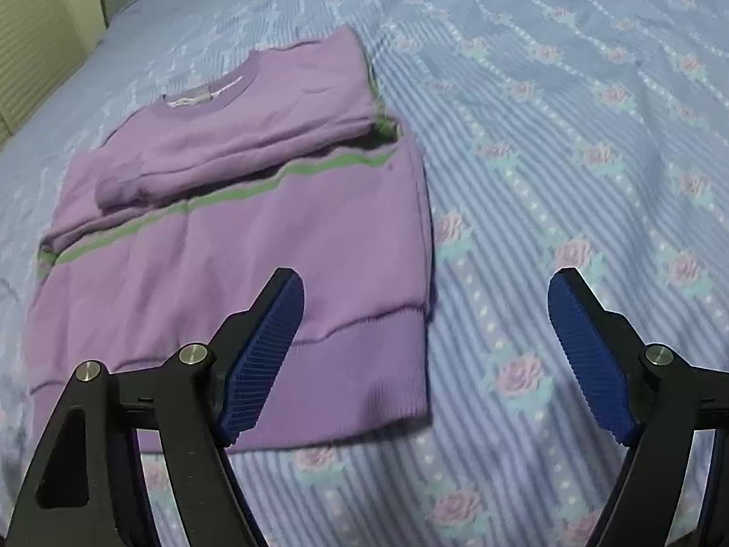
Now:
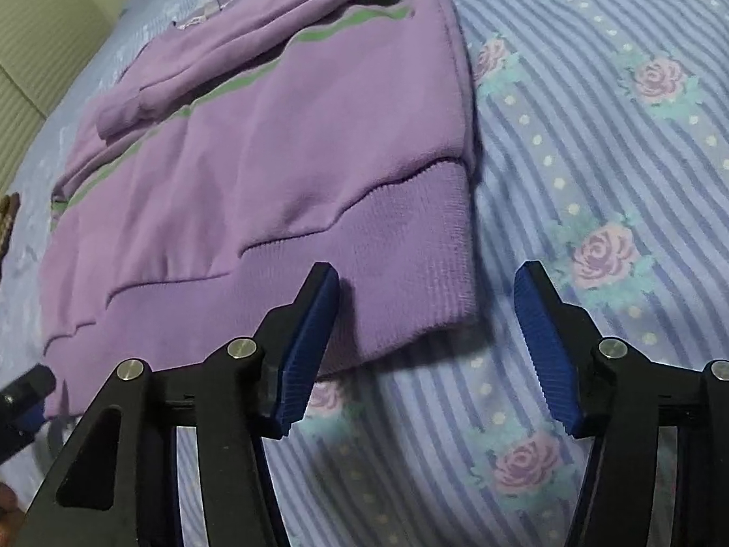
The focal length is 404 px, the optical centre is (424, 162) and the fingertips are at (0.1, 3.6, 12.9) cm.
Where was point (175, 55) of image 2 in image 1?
[175, 148]
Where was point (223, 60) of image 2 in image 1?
[223, 170]
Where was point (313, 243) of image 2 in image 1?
[309, 350]
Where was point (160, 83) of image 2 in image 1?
[162, 175]
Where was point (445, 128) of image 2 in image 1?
[411, 284]
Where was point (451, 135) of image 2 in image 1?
[415, 290]
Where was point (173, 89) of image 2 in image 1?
[175, 185]
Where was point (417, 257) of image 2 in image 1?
[386, 372]
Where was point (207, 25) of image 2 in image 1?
[206, 126]
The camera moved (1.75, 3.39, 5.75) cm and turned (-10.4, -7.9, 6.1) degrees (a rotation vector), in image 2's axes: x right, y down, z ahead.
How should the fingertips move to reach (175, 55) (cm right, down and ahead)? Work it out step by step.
Match in image 1: (175, 148)
Lens distortion: too large to triangulate
Depth by eye ≈ 24.6 cm
Right of the camera ≈ -18.1 cm
Down from the camera ≈ -7.8 cm
Offset = (right, down, depth) - fingertips = (-18.1, -7.8, 24.6) - (0.1, 3.6, 12.9) = (-18.2, -11.4, 11.7) cm
Is that point where the fingertips would close? no
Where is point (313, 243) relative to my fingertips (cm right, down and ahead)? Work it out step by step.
Match in image 1: (309, 350)
Lens distortion: too large to triangulate
Depth by eye ≈ 13.7 cm
Right of the camera = (x - centre x) × depth / focal length = (313 - 424) × 13.7 / 404 = -3.8 cm
Down from the camera = (y - centre y) × depth / focal length = (243 - 162) × 13.7 / 404 = 2.7 cm
Offset = (right, down, depth) - fingertips = (-3.8, 2.7, 13.7) - (0.1, 3.6, 12.9) = (-3.9, -0.9, 0.8) cm
Is that point where the fingertips would close? maybe
